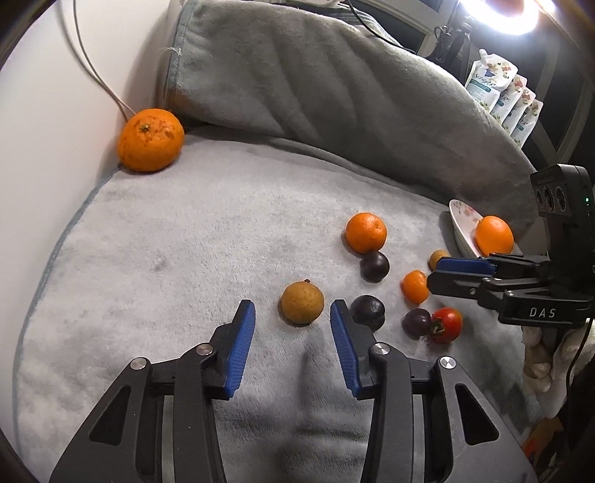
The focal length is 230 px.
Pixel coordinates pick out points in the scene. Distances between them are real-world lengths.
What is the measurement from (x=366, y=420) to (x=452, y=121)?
0.349 m

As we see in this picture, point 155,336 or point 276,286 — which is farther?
point 276,286

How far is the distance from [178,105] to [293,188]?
0.545 ft

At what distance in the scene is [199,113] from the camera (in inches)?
8.55

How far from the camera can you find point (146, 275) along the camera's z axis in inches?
5.04

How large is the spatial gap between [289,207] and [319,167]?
0.097 m

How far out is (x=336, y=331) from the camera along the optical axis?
9.8cm

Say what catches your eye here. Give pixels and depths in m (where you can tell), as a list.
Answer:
- cable (93, 67)
- brown fruit (302, 303): 0.131 m
- grey blanket (186, 242): 0.155 m

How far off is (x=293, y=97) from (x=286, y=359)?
27.3cm

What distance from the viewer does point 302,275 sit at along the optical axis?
6.51 inches

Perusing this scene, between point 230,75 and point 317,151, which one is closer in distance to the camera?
point 230,75

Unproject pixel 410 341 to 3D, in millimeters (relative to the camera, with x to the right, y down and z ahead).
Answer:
(92, 74, 151)

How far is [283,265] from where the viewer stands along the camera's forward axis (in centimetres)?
16.7

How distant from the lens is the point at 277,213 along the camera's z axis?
0.656ft

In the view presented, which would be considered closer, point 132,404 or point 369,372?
point 132,404

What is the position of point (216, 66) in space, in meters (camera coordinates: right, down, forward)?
(-0.088, -0.208, 0.191)

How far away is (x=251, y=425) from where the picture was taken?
8.9 cm

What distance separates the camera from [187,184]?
194 mm
